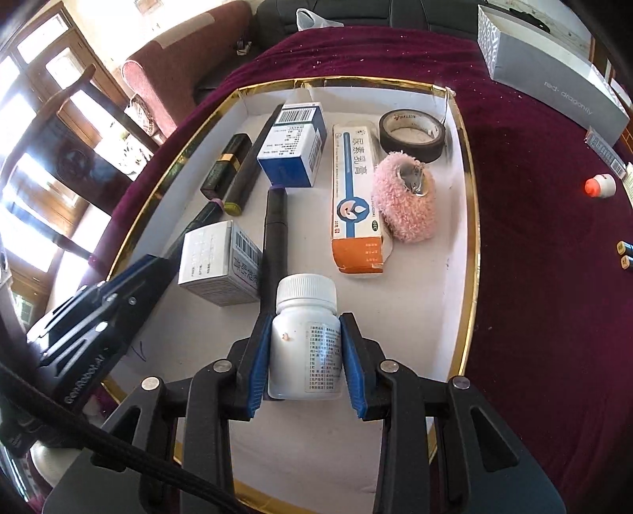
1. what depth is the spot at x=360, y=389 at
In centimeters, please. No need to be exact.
7
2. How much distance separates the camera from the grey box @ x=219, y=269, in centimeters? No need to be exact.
12
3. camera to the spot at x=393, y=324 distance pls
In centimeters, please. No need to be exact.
13
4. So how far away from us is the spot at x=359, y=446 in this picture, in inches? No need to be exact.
4
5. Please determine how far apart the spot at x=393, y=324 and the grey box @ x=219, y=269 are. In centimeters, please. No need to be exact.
10
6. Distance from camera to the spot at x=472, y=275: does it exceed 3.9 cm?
Yes.
